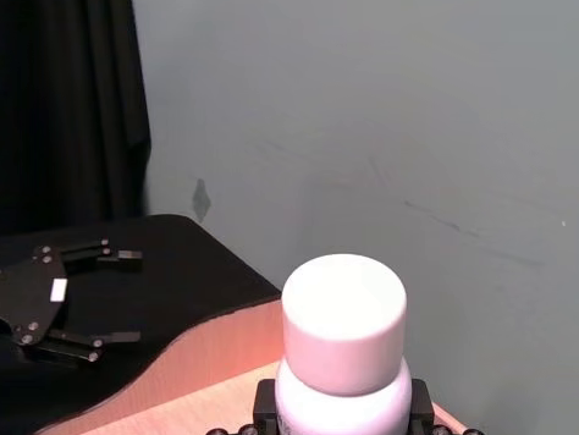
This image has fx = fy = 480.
Comparing the surface at (556, 60) and the surface at (426, 244), the more distant object is the surface at (426, 244).
Comparing the surface at (83, 49) and the surface at (220, 65), the more distant object is the surface at (83, 49).
Comparing the surface at (403, 248) and the surface at (154, 232), the more distant object is the surface at (154, 232).
Between the surface at (154, 232) and the surface at (403, 248), the distance is 47.5cm.
The surface at (401, 418) has a depth from the camera of 13.3cm.
